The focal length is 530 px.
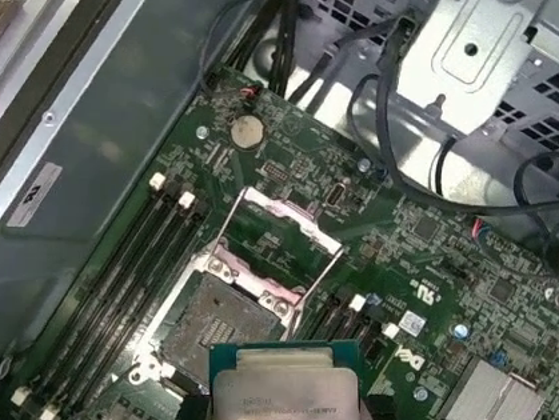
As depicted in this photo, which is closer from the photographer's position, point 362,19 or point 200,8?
point 200,8

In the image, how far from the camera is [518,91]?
0.964ft

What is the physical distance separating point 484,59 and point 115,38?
0.167 metres

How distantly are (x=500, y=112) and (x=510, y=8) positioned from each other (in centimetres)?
8.9

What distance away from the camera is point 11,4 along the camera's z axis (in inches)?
13.39

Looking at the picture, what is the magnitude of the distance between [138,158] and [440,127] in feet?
0.543

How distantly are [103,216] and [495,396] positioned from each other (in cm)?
25.1

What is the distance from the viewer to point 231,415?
0.153 metres

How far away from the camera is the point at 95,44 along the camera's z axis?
0.576ft

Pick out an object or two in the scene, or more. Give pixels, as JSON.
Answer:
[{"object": "cpu cover", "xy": [295, 214]}]

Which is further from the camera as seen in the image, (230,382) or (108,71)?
(108,71)

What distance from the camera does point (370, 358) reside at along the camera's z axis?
0.977ft

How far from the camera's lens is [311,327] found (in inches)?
12.34

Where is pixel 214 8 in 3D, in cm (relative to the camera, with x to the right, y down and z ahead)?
(-3.5, -10.6, 27.7)

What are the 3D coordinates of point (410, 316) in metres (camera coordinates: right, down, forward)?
(0.078, 0.064, 0.320)

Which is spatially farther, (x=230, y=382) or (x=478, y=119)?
(x=478, y=119)

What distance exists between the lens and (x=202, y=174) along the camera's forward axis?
32.3cm

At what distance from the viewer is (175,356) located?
311 mm
